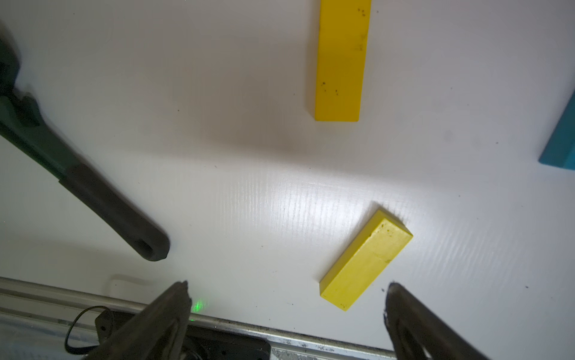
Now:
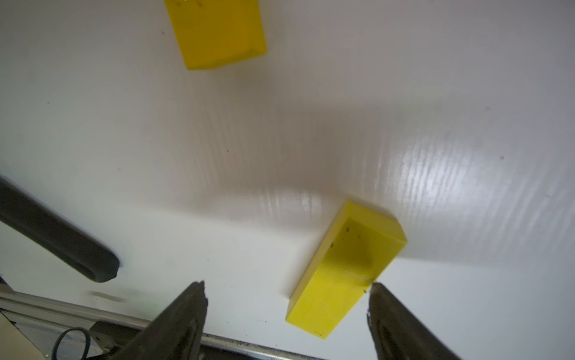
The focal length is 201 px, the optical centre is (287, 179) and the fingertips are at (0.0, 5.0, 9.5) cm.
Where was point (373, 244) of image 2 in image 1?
[394, 235]
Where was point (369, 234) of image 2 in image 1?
[393, 229]
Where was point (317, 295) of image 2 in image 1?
[350, 273]
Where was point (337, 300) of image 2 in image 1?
[363, 276]
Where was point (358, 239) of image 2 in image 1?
[386, 232]
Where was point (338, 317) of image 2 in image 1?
[361, 290]
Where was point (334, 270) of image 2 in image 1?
[366, 253]
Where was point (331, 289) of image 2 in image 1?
[361, 267]
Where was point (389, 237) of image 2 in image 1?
[403, 232]
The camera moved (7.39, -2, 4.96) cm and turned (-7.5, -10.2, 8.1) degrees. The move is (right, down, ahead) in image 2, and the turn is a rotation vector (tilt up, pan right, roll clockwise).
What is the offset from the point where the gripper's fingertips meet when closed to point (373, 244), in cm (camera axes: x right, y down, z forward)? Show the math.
Same point in image 1: (394, 235)
Lens distortion: small
With the camera's turn undone = (394, 235) rotated by (7.5, 10.2, -8.1) degrees = (448, 193)
Parallax in x = 448 - 373 = 75 px
Pixels from centre = 448 - 287 = 161 px
Depth = (focal length * move right - pixels from centre * move ahead) / parallax = (201 * 7.39 - 161 * 4.96) / 75 = (1485.39 - 798.56) / 75 = 686.83 / 75 = 9.2 cm
Right of the camera ~ 4.0 cm
Down from the camera ~ 2.8 cm
Offset = (right, down, depth) - fingertips = (4.0, 2.8, 9.2) - (0.0, 5.0, 9.5) = (4.0, -2.2, -0.3) cm
Between the fingers? no
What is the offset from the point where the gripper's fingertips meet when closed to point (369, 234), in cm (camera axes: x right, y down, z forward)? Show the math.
Same point in image 1: (393, 229)
Lens distortion: small
With the camera's turn undone = (393, 229) rotated by (7.5, 10.2, -8.1) degrees = (446, 187)
Parallax in x = 446 - 369 = 77 px
Pixels from centre = 446 - 287 = 159 px
Depth = (focal length * move right - pixels from centre * move ahead) / parallax = (201 * 7.39 - 159 * 4.96) / 77 = (1485.39 - 788.64) / 77 = 696.75 / 77 = 9.0 cm
Right of the camera ~ 3.7 cm
Down from the camera ~ 2.3 cm
Offset = (right, down, depth) - fingertips = (3.7, 2.3, 9.0) - (0.0, 5.0, 9.5) = (3.7, -2.7, -0.5) cm
Between the fingers? no
